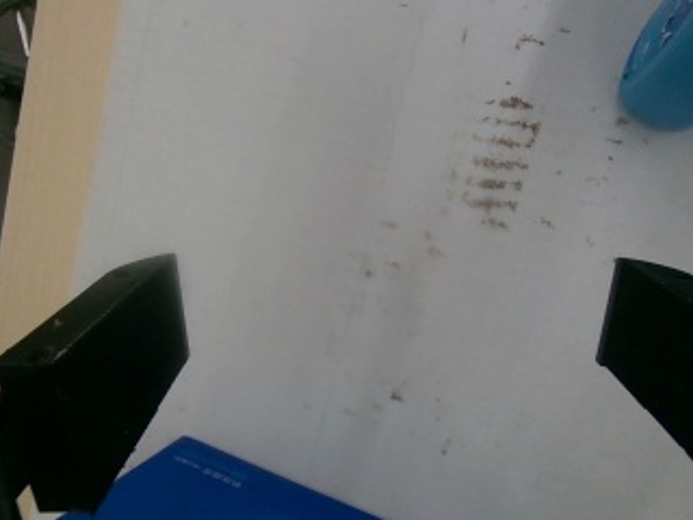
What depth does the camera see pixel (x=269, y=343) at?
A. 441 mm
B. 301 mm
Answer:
B. 301 mm
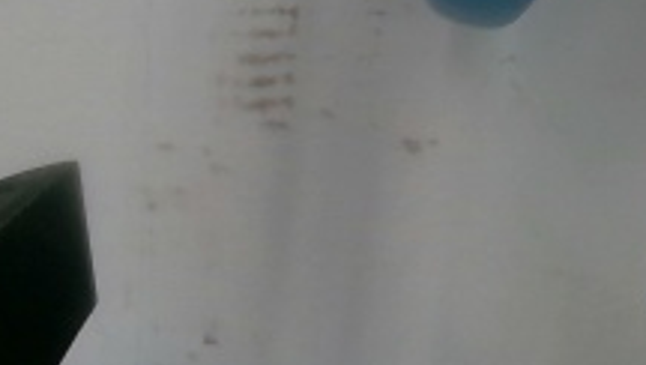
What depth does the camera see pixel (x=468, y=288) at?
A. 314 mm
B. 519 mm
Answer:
A. 314 mm
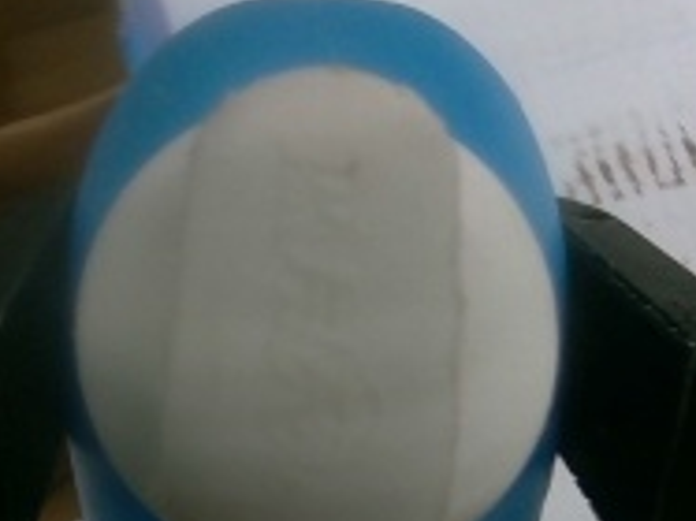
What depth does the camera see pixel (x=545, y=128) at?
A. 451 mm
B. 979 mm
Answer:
A. 451 mm
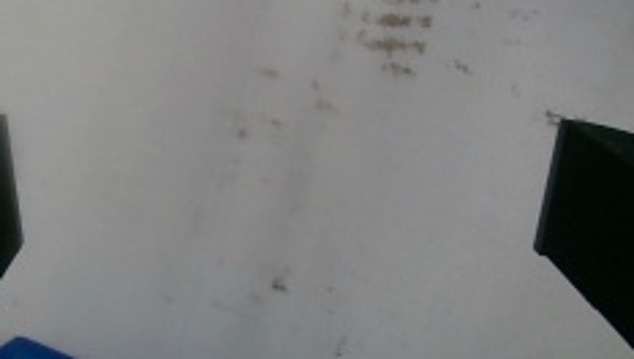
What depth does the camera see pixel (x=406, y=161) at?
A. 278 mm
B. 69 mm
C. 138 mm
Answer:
A. 278 mm
